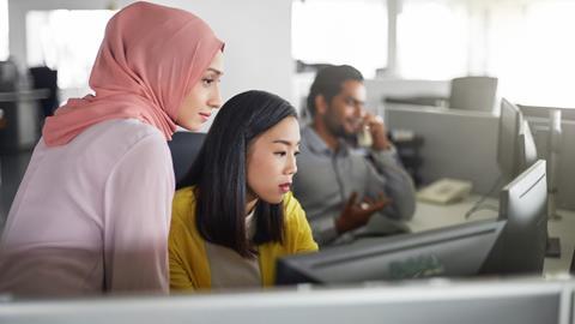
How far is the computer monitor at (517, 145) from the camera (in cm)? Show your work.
Edge pixels: (506, 98), (506, 183)
Physical span ≈ 16.2 cm
Span in the image = 183 - 98 = 85 px
Focal length ≈ 710 px
Distance = focal length * physical span / span in the image = 710 * 16.2 / 85 = 135.3 cm
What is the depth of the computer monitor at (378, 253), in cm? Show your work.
Edge pixels: (275, 282), (494, 244)
Physical span ≈ 24.0 cm
Span in the image = sqrt((494 - 275)^2 + (282 - 244)^2) = 222 px
Distance = focal length * physical span / span in the image = 710 * 24.0 / 222 = 76.8 cm
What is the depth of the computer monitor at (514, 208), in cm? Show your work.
Edge pixels: (539, 159), (522, 273)
Physical span ≈ 15.6 cm
Span in the image = sqrt((539 - 522)^2 + (273 - 159)^2) = 115 px
Distance = focal length * physical span / span in the image = 710 * 15.6 / 115 = 96.3 cm
